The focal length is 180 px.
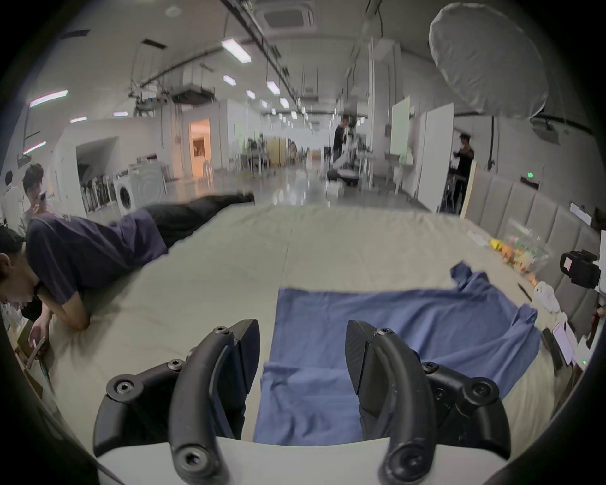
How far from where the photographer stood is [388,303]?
0.338 meters

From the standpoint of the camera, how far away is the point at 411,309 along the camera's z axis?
314 mm

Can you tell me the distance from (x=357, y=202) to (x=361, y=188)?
1178mm

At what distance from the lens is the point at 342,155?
11.856 ft

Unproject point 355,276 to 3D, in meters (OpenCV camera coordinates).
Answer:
(0.128, 0.081, 0.425)

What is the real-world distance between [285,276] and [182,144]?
8013 millimetres

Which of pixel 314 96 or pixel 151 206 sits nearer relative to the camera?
pixel 151 206

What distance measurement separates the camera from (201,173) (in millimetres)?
6030

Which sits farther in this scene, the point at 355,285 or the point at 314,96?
the point at 314,96

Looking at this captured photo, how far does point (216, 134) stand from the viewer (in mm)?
5501

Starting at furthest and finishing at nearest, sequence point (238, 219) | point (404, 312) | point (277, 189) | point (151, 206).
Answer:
point (277, 189)
point (238, 219)
point (151, 206)
point (404, 312)

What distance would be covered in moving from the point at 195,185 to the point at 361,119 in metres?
6.301

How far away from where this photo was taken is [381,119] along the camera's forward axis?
4294mm

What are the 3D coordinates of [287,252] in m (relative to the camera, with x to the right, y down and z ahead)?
(-0.045, 0.027, 0.515)

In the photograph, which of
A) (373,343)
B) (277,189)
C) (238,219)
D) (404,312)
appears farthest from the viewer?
(277,189)

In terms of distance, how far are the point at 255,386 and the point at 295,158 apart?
7.307 meters

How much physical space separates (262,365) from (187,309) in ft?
0.662

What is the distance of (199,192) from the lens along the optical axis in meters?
3.764

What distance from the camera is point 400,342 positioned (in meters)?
0.071

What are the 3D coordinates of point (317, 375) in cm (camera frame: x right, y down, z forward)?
(2.2, 19.4, 21.7)

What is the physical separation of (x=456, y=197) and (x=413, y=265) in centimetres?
417.5

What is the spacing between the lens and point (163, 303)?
312 mm
